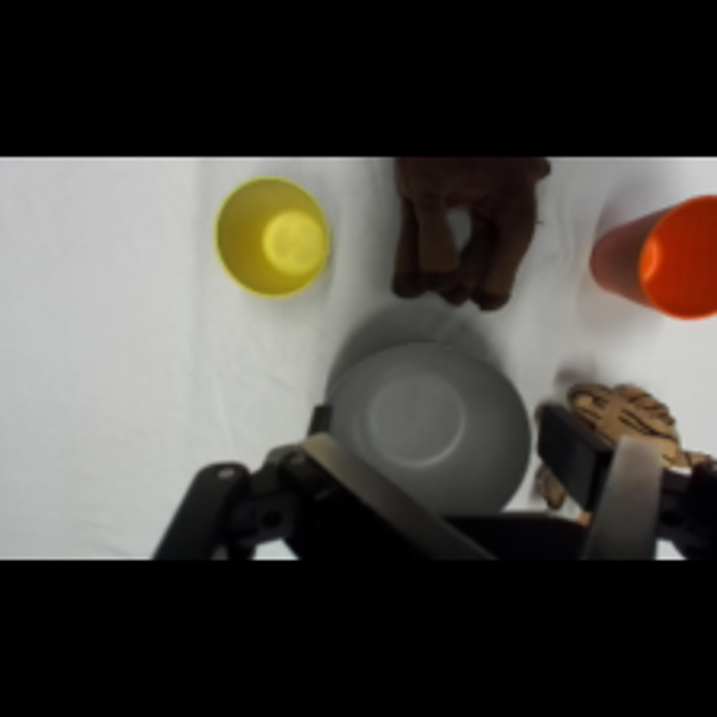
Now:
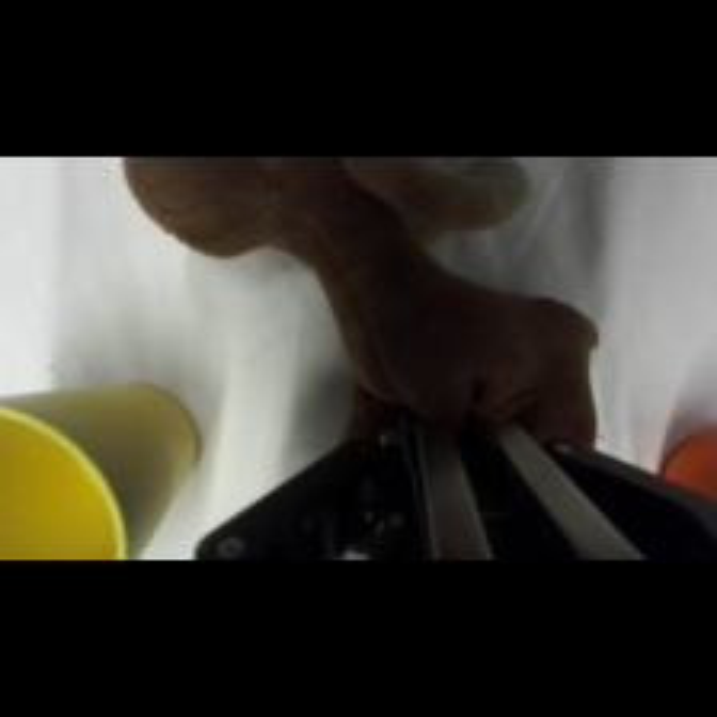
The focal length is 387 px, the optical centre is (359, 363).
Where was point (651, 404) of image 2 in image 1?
[585, 212]
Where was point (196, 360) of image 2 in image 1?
[327, 193]
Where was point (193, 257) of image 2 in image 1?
hidden
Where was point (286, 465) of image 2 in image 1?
[376, 255]
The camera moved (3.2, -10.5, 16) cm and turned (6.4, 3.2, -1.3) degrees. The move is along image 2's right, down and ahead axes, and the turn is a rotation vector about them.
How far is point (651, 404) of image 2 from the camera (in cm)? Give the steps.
Match in image 1: (585, 212)
Lens distortion: small
Corrected for the turn = (585, 212) rotated by (-6.4, -3.2, 1.3) degrees = (552, 268)
Disparity in y = 268 − 404 = -136 px
Pixels from centre = 268 − 363 = -95 px
Depth = (focal length × move down − pixels from centre × move ahead) ÷ disparity = (387 × (-10.5) − (-95) × 16) ÷ (-136) = (-4063.5 − (-1520)) ÷ (-136) = -2543.5 ÷ (-136) = 18.7 cm
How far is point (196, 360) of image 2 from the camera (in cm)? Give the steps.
Match in image 1: (327, 193)
Lens distortion: small
Corrected for the turn = (327, 193) rotated by (-6.4, -3.2, 1.3) degrees = (310, 241)
Disparity in y = 241 − 360 = -119 px
Pixels from centre = 241 − 363 = -122 px
Depth = (focal length × move down − pixels from centre × move ahead) ÷ disparity = (387 × (-10.5) − (-122) × 16) ÷ (-119) = (-4063.5 − (-1952)) ÷ (-119) = -2111.5 ÷ (-119) = 17.7 cm
